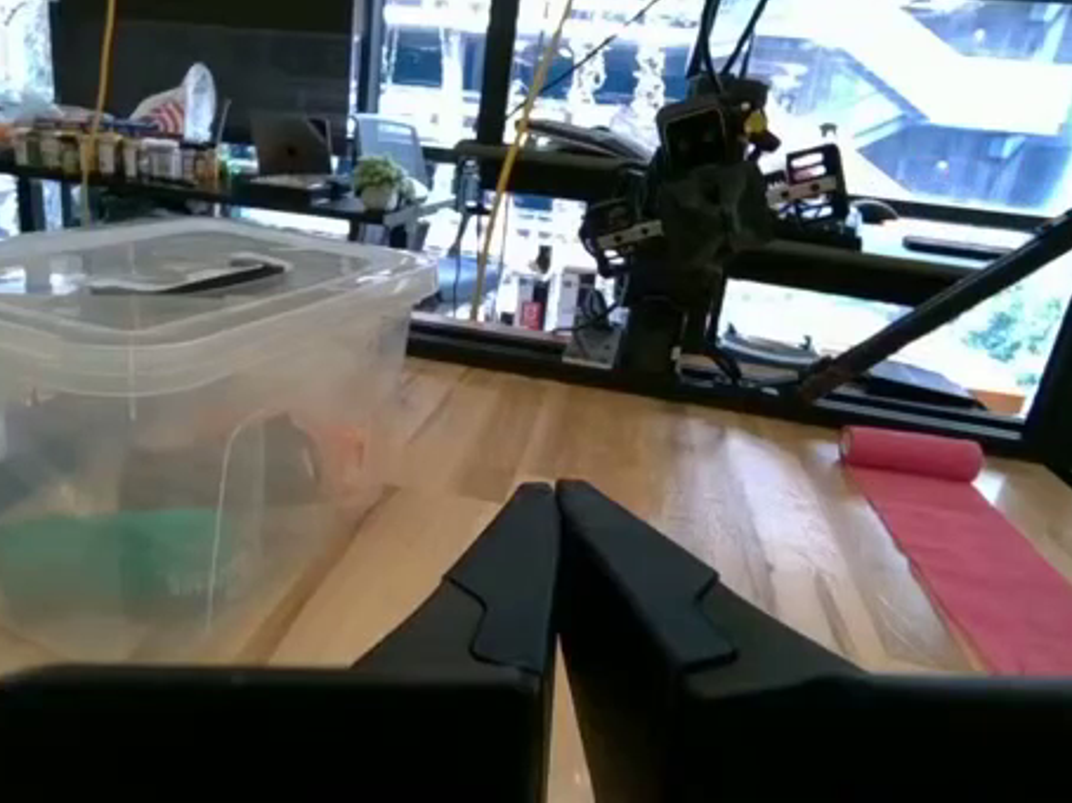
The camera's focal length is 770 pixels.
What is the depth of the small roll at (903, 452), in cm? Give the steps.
Actual size ~ 11.3 cm
Edges: (842, 444), (980, 463)
Apparent size = sqrt((980 - 842)**2 + (463 - 444)**2) = 139 px
Depth = focal length * actual size / apparent size = 770 * 11.3 / 139 = 62.6 cm
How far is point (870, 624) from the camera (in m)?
0.435
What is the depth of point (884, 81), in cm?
266.1
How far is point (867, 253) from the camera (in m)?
1.062
